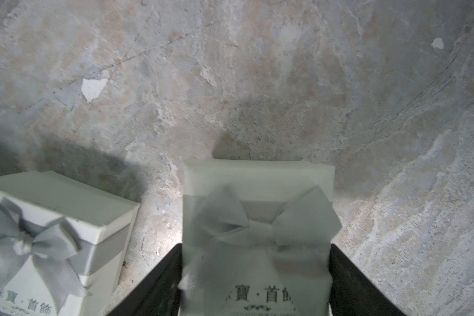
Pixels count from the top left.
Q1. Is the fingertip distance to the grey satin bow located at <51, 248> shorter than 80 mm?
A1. no

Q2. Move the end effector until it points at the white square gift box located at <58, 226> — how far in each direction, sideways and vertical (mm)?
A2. left: 109 mm, up: 6 mm

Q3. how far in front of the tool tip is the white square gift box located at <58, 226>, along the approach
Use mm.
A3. approx. 11 mm

